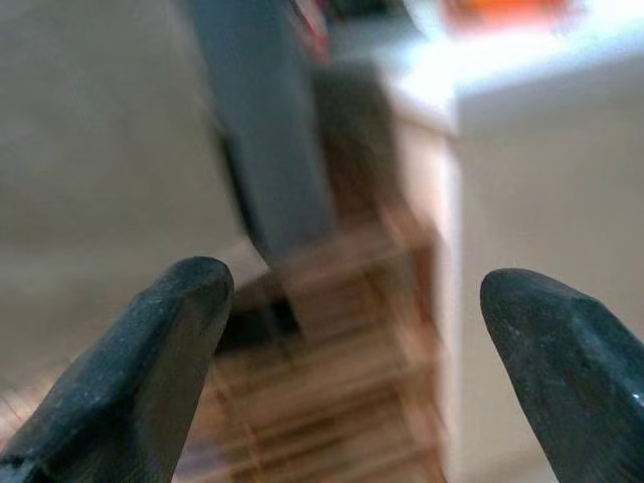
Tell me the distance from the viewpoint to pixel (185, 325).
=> Estimated at 7.2 cm.
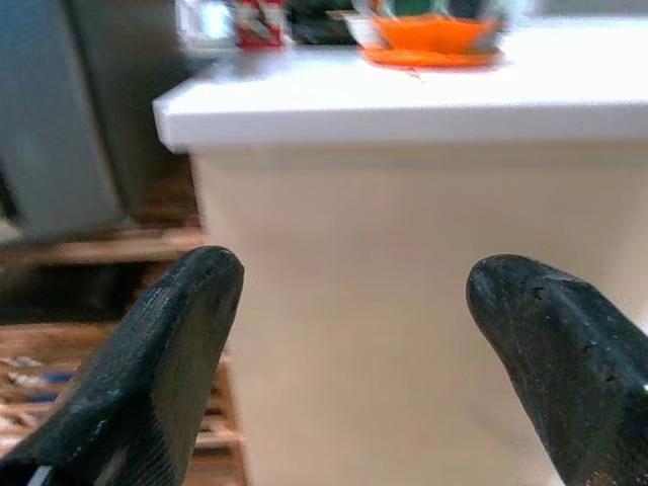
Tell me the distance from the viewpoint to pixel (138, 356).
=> Estimated at 6.0 cm.
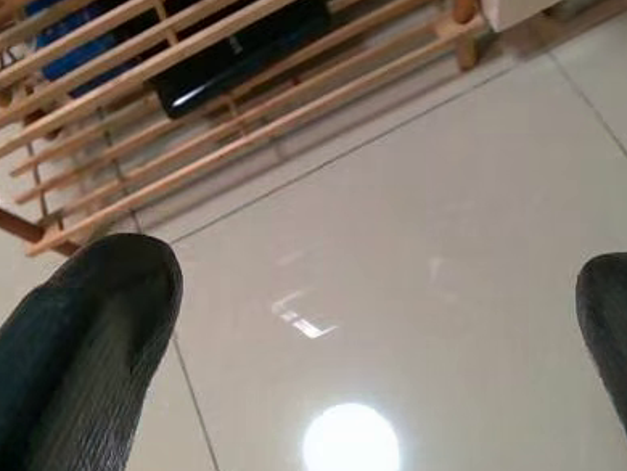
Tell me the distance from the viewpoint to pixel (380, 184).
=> Estimated at 78.6 cm.
